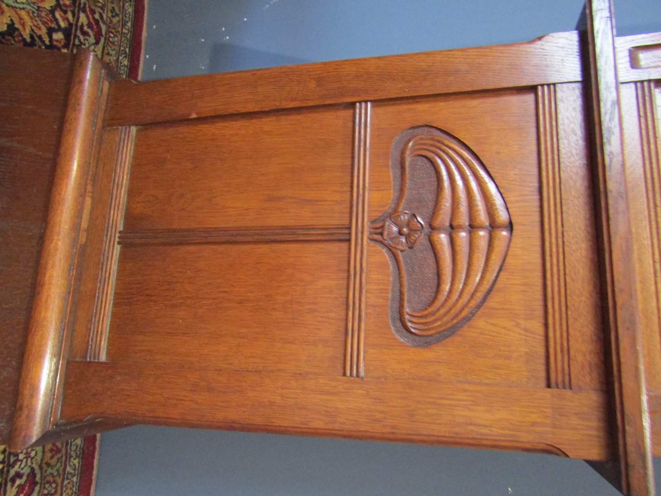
Report the depth difference of the narrow wooden slat at x=347, y=80 with respect to the spot at x=438, y=418. [cm] Reply in plain English.
=> The camera's distance to the narrow wooden slat at x=347, y=80 is greater than its distance to the spot at x=438, y=418 by 9.8 cm.
Looking at this photo, what's the depth of the vertical reeded strip at x=553, y=241 in cm? Reply in plain English.
=> From the viewpoint of this photo, the vertical reeded strip at x=553, y=241 is 62.0 cm away.
delta depth the spot at x=250, y=135 vs the spot at x=530, y=308 in cm? Reply in plain English.
=> The difference in camera distance, the spot at x=250, y=135 minus the spot at x=530, y=308, is 11.7 cm.
